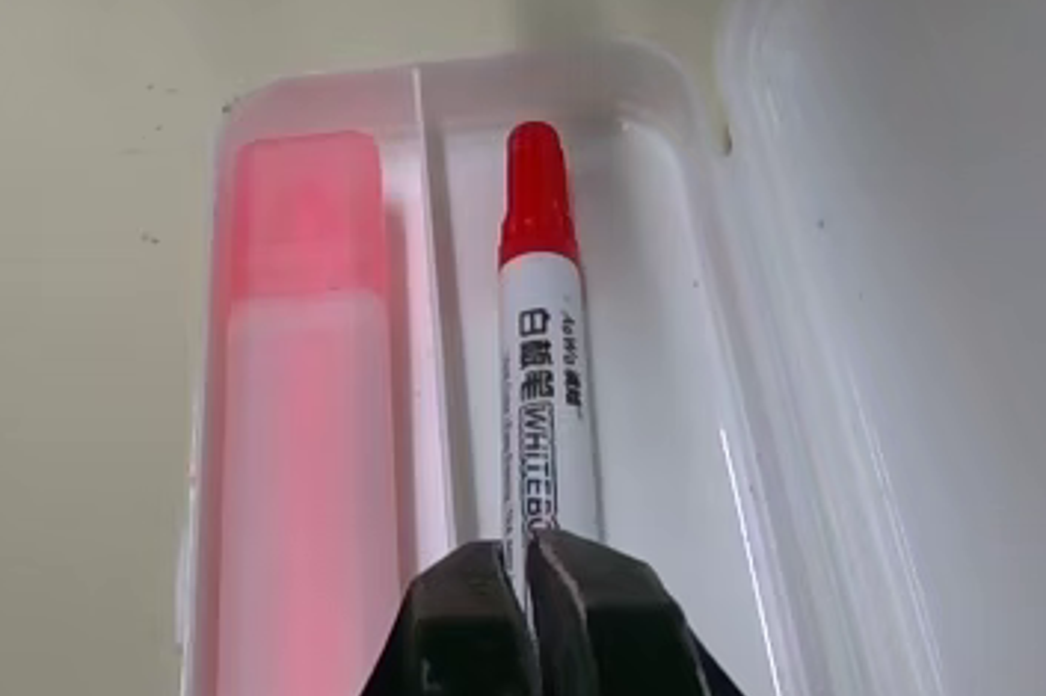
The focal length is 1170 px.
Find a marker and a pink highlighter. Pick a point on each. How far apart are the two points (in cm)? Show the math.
Marker: pixel (549, 484), depth: about 16.2 cm
Pink highlighter: pixel (306, 528), depth: about 17.4 cm
Gap in the image plane: about 3.5 cm
Depth gap = 17.4 - 16.2 = 1.2 cm
Distance = sqrt(gap in the image plane^2 + depth gap^2) = sqrt(3.5^2 + 1.2^2) = 3.7 cm
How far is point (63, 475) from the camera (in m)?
0.215
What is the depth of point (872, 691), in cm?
16.6
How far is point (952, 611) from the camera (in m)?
0.158
